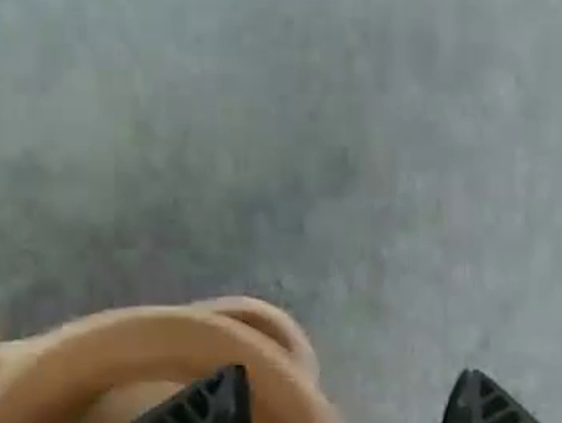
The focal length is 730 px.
Estimate the camera's range to the point at (148, 290). [millimetres] 308 millimetres
Say the depth of the point at (268, 222). [millimetres] 323 millimetres
Less than 200 millimetres from the camera: is that where the point at (240, 15) is? Yes or no? No
What's the length of the vector from the point at (240, 15) to the point at (285, 250) (millimetres)? 110 millimetres
